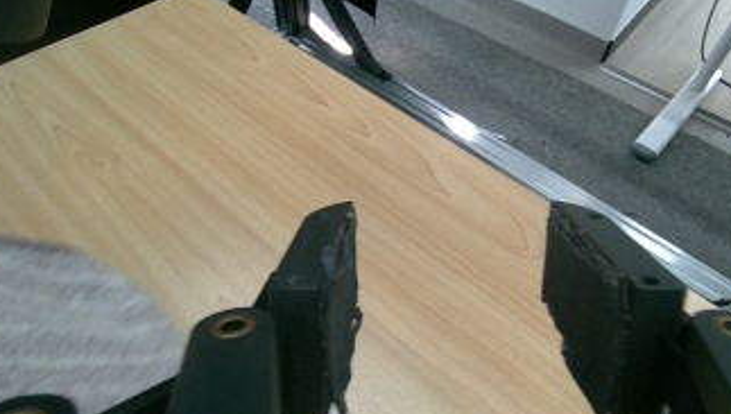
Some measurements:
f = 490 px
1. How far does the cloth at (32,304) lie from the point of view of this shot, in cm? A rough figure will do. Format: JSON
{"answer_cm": 32}
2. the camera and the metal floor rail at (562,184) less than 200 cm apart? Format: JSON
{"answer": true}
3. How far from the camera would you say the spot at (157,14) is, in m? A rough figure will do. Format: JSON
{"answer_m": 0.51}
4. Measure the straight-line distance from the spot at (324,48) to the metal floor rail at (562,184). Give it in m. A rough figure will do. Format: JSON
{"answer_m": 0.79}
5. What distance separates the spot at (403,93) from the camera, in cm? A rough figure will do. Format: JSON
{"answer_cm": 135}
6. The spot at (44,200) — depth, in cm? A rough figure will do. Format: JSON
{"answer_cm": 37}
